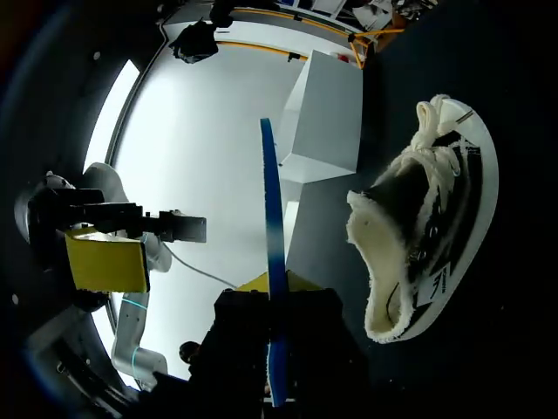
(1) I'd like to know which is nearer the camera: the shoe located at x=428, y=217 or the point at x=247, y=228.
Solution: the shoe located at x=428, y=217
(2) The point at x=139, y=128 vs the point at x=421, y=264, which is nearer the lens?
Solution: the point at x=421, y=264
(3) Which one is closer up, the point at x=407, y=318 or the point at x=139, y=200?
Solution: the point at x=407, y=318
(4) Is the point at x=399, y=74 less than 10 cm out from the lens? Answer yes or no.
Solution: no
